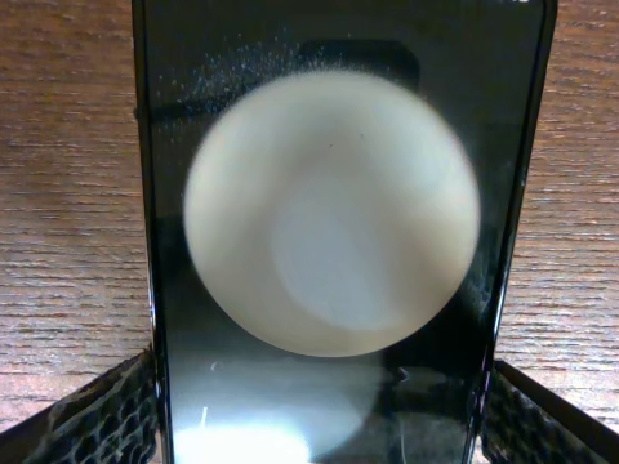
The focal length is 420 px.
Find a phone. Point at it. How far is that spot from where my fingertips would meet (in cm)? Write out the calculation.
Where the fingertips would meet: at (323, 381), depth: about 9.5 cm
Phone: at (259, 401), depth: about 9.7 cm
Ahead = object depth - fingertip depth = 9.7 - 9.5 = 0.2 cm
Right of the fingertips: about -1.5 cm
Down from the fingertips: about 0.6 cm
Total distance = sqrt(ahead^2 + right^2 + down^2) = sqrt(0.2^2 + (-1.5)^2 + 0.6^2) = 1.6 cm
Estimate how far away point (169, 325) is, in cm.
9.2
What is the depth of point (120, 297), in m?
0.093
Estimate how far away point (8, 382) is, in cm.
9.9
